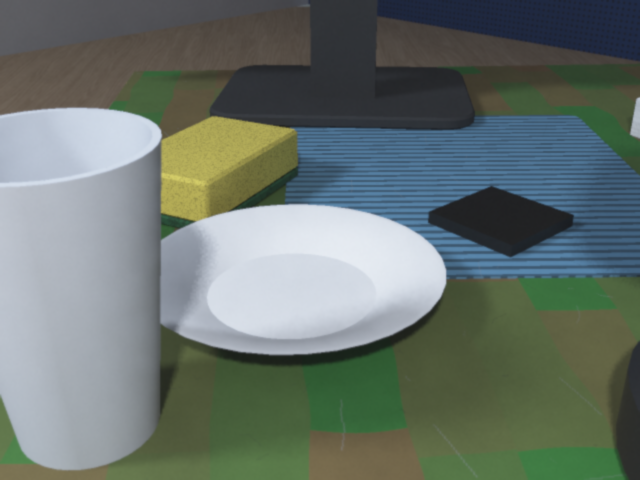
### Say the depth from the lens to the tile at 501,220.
approx. 17.5 in

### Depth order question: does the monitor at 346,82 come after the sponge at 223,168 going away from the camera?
yes

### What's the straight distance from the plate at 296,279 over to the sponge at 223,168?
approx. 3.8 in

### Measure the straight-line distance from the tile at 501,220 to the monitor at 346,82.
approx. 10.2 in

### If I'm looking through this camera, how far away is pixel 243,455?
approx. 11.2 in

